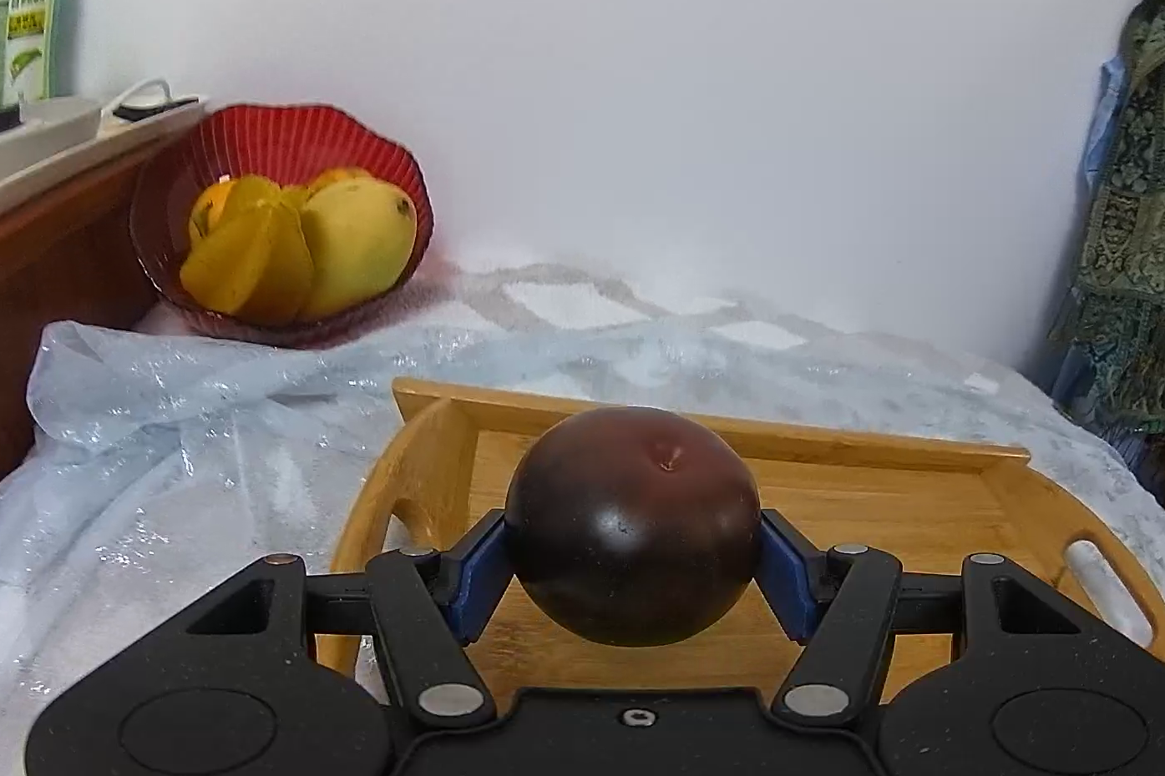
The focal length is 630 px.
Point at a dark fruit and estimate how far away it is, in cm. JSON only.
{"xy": [633, 515], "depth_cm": 12.3}
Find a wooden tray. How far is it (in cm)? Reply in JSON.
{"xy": [925, 500], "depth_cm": 31.3}
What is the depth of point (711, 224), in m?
0.571
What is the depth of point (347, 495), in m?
0.240
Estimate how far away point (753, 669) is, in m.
0.204
